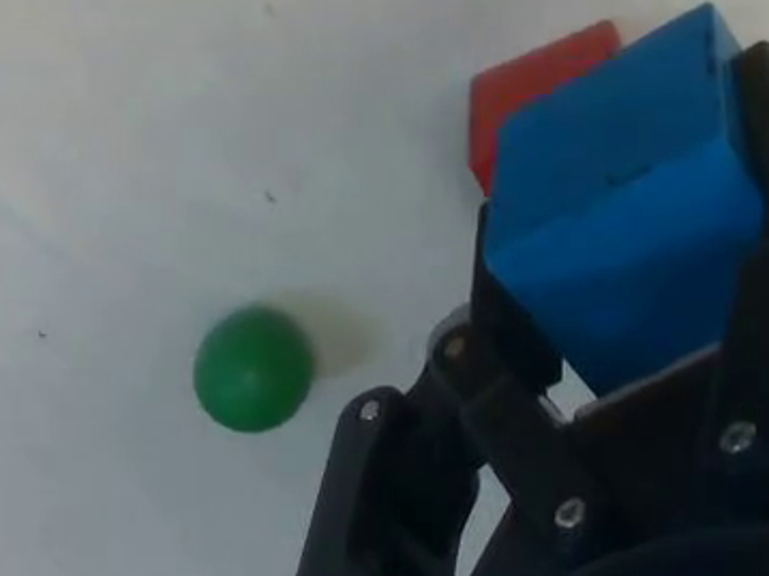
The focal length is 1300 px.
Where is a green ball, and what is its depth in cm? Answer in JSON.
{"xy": [251, 367], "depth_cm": 45.6}
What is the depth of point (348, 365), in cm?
50.2
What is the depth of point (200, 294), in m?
0.480
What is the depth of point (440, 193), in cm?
44.8
